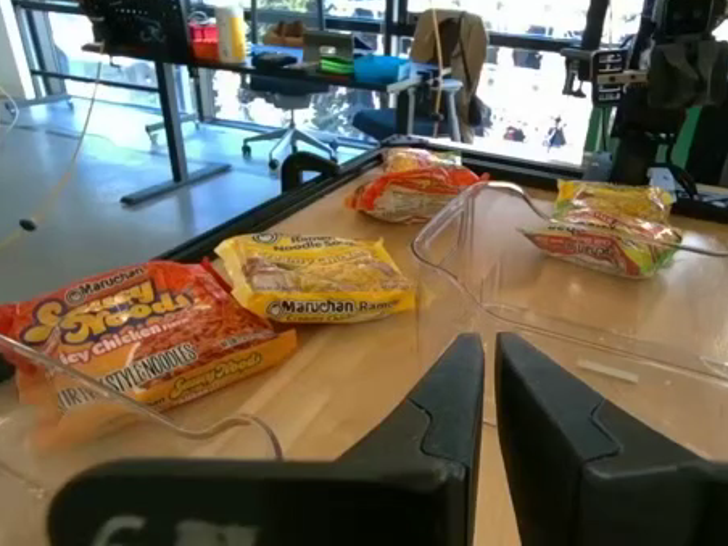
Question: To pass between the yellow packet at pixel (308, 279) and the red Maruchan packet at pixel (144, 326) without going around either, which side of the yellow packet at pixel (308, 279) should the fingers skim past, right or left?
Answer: Left.

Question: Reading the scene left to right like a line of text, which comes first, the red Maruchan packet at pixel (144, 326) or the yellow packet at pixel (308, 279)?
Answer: The red Maruchan packet.

